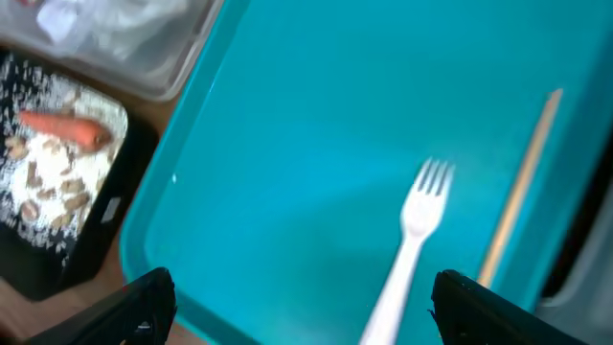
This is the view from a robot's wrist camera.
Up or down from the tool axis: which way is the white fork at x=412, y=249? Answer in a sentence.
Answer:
Go down.
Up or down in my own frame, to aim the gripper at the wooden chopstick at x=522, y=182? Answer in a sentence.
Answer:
It's down.
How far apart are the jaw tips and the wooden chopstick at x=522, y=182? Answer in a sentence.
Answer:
It's 18.7 centimeters.
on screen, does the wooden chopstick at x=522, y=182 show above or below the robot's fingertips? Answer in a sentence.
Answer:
In the image, the wooden chopstick at x=522, y=182 is above the robot's fingertips.
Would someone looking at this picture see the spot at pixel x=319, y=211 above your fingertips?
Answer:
Yes.
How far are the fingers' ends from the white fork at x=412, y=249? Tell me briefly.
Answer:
Roughly 14.4 centimeters.
